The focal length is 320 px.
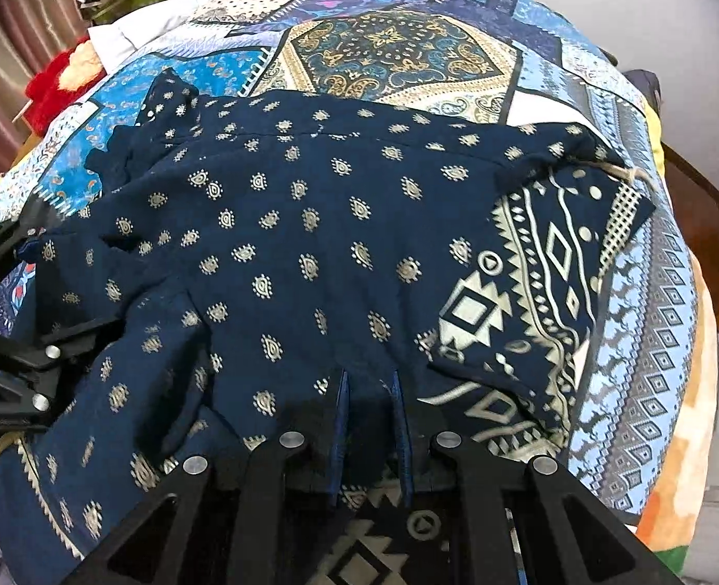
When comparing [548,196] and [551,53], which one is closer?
[548,196]

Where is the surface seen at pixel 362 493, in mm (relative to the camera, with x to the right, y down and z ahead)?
(1, 70, 96)

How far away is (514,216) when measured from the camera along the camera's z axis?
0.492 feet

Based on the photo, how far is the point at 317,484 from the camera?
0.209 feet

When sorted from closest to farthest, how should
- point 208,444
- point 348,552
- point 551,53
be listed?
point 348,552 → point 208,444 → point 551,53

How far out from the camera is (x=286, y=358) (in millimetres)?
131

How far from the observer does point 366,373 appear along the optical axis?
11.9cm

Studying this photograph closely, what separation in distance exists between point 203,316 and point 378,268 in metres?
0.085

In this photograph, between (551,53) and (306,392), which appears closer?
(306,392)

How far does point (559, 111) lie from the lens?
0.619 feet

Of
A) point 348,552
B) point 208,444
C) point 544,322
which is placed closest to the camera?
point 348,552

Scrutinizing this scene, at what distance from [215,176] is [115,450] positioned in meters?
0.145

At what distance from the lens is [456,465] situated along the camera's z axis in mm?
66

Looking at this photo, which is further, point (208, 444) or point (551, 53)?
point (551, 53)

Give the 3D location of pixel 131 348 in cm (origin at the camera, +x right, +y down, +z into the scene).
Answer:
(-10.1, 2.4, 11.4)

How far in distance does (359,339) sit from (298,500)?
2.85 inches

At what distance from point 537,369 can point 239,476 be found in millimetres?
116

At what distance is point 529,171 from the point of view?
0.479 feet

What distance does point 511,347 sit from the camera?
12.4 cm

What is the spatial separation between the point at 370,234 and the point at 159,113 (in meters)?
0.245

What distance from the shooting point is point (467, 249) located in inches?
5.50

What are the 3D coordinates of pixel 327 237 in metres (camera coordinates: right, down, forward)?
(-0.014, -0.024, 0.137)

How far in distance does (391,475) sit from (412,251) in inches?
3.62
